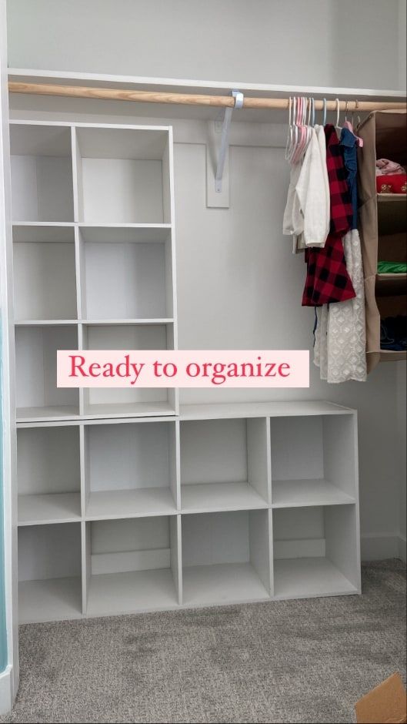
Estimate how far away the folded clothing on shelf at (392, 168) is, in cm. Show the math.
Opposite edges: (375, 171), (405, 169)
True size ≈ 11.0 cm
Apparent size = √((405 − 375)² + (171 − 169)²) = 30 px
Focal length ≈ 560 px
Depth = focal length × true size ÷ apparent size = 560 × 11.0 ÷ 30 = 205.3 cm
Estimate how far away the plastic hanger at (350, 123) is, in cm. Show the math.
Opposite edges: (354, 102), (359, 147)
True size ≈ 16.9 cm
Apparent size = √((359 − 354)² + (147 − 102)²) = 45 px
Depth = focal length × true size ÷ apparent size = 560 × 16.9 ÷ 45 = 210.3 cm
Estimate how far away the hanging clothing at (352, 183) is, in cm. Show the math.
Opposite edges: (344, 126), (357, 228)
True size ≈ 37.3 cm
Apparent size = √((357 − 344)² + (228 − 126)²) = 103 px
Depth = focal length × true size ÷ apparent size = 560 × 37.3 ÷ 103 = 202.8 cm
